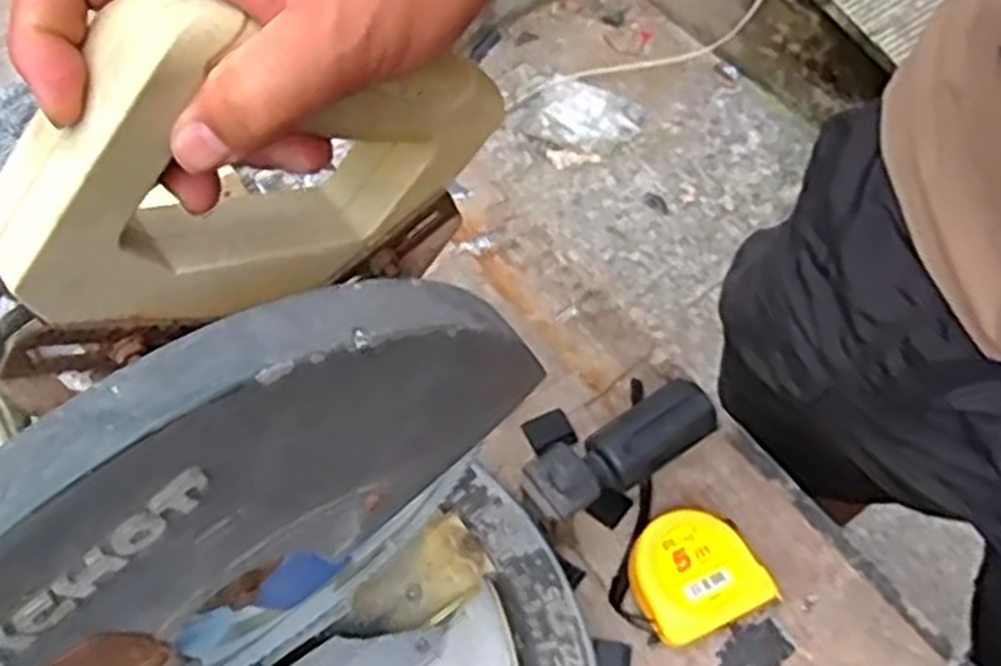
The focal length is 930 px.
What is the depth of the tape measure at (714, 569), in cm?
54.5
